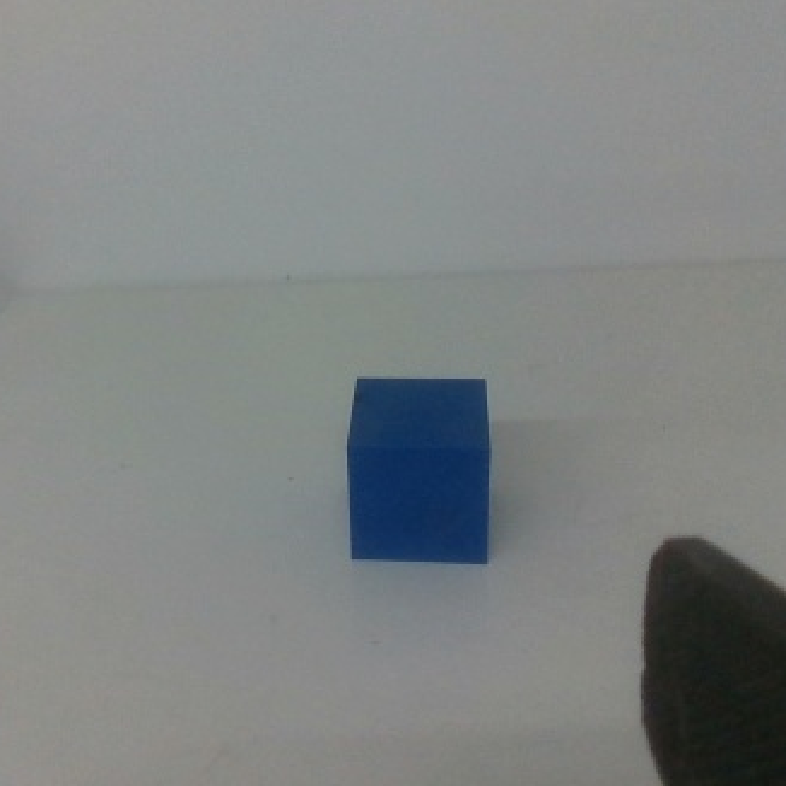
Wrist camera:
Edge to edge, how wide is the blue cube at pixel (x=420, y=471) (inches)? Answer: 1.9 inches
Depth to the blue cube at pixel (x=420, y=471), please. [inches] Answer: 15.3 inches
